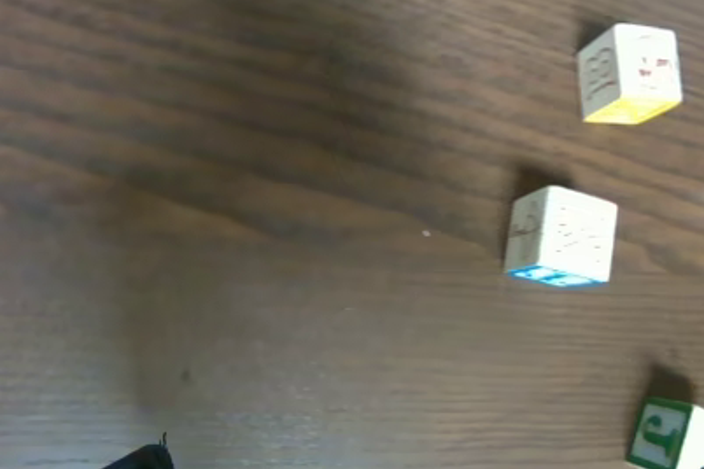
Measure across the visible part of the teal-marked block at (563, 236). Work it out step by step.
Actual size ≈ 4.1 cm
Opposite edges: (507, 228), (613, 244)
Size in the image = √((613 − 507)² + (244 − 228)²) = 107 px
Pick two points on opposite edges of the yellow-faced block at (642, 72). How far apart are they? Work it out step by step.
Actual size ≈ 4.0 cm
Opposite edges: (579, 79), (680, 68)
Size in the image = √((680 − 579)² + (79 − 68)²) = 102 px
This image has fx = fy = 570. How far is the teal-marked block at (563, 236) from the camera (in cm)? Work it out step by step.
Depth = focal length × actual size / size in the image = 570 × 4.1 / 107 = 21.8 cm
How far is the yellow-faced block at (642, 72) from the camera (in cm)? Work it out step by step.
Depth = focal length × actual size / size in the image = 570 × 4.0 / 102 = 22.4 cm
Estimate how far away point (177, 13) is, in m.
0.192
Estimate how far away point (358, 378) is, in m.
0.203
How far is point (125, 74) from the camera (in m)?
0.184
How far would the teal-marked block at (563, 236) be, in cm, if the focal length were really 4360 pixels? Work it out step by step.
Depth = focal length × actual size / size in the image = 4360 × 4.1 / 107 = 167.1 cm
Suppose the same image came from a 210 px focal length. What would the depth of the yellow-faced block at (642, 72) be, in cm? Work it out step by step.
Depth = focal length × actual size / size in the image = 210 × 4.0 / 102 = 8.2 cm
